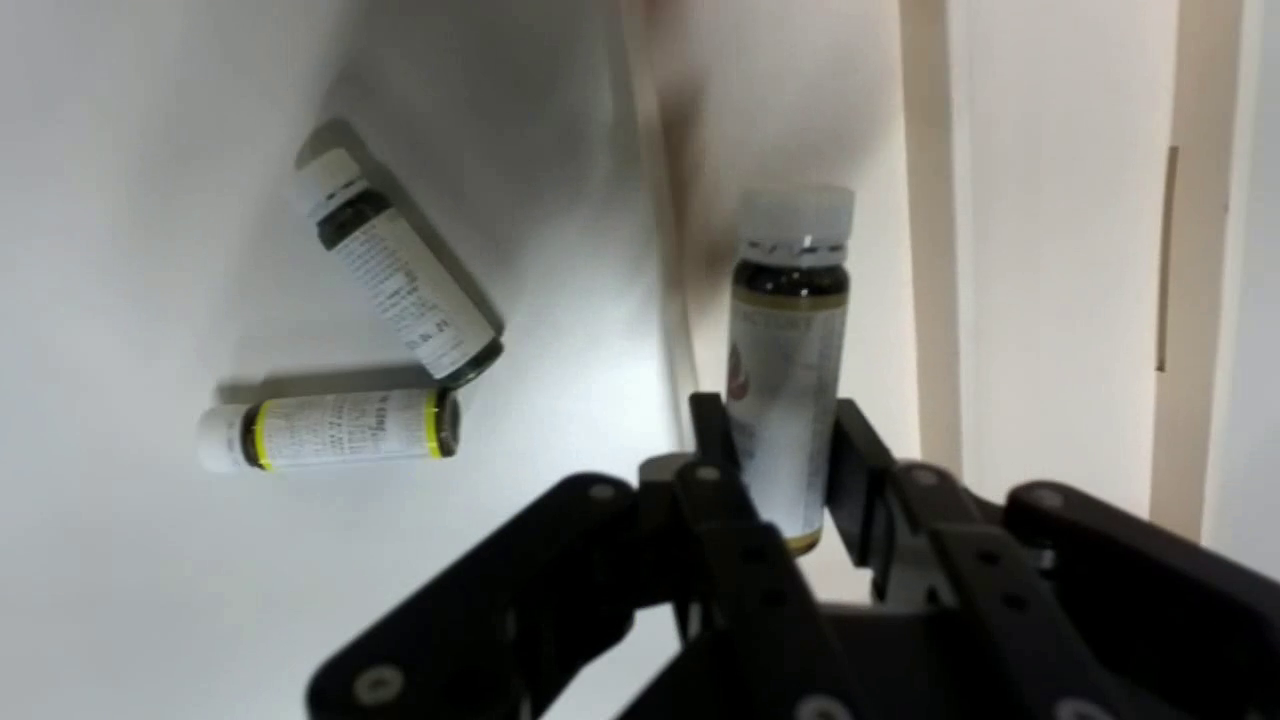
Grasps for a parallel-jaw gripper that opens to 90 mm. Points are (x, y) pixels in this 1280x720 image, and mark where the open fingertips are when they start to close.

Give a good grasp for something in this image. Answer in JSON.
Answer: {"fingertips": [[321, 359], [346, 477]]}

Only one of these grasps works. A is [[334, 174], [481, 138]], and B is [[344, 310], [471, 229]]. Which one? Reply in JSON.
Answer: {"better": "B", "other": "finger_hits_object"}

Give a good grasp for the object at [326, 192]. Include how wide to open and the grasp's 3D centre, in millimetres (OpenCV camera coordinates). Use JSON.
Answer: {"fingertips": [[347, 309], [462, 226]], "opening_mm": 46, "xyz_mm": [-76, -30, 233]}

